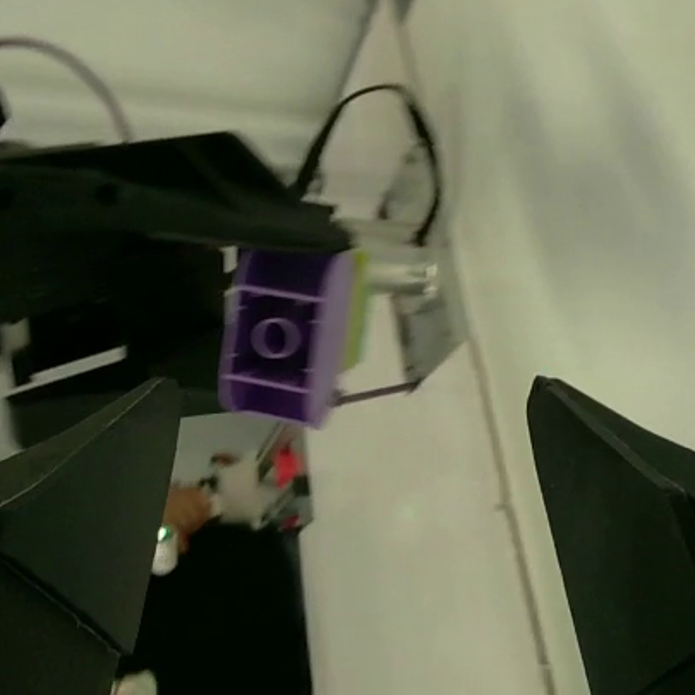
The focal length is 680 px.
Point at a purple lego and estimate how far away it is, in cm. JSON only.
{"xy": [280, 368], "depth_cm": 22.7}
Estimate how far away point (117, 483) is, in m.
0.11
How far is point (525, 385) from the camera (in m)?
0.45
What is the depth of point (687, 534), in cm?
7.9
